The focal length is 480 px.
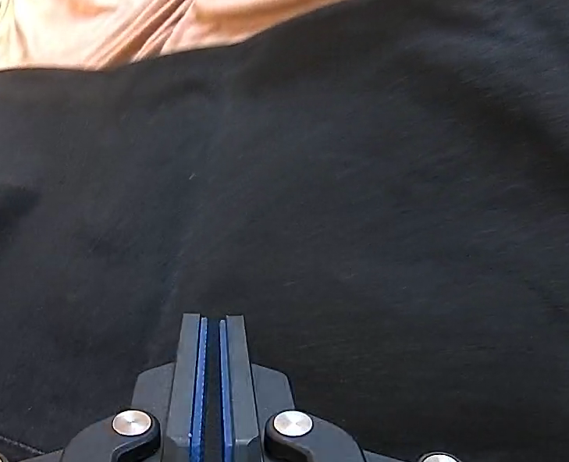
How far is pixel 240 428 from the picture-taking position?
8.1 cm

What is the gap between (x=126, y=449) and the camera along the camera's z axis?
71 mm

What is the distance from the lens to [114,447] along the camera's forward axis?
2.78 inches

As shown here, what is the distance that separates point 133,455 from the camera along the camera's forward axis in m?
0.072

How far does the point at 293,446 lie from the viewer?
7.6 centimetres

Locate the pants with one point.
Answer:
(378,180)
